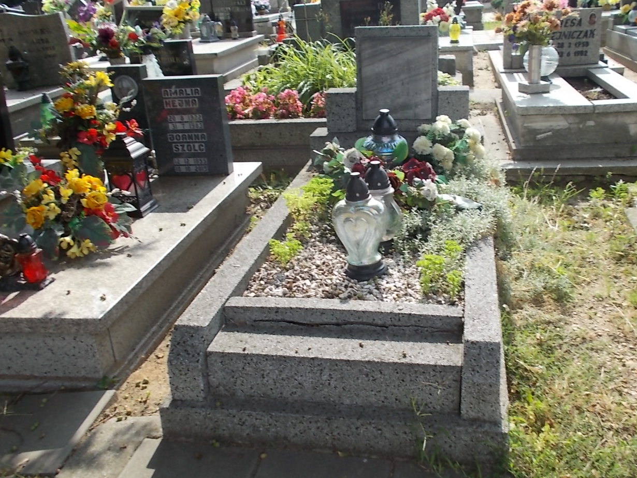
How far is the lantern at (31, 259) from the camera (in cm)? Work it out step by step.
Edge pixels: (21, 234), (40, 285)
True size ≈ 19.1 cm
Apparent size = √((40 - 21)² + (285 - 234)²) = 54 px
Focal length ≈ 620 px
Depth = focal length × true size / apparent size = 620 × 19.1 / 54 = 219.3 cm
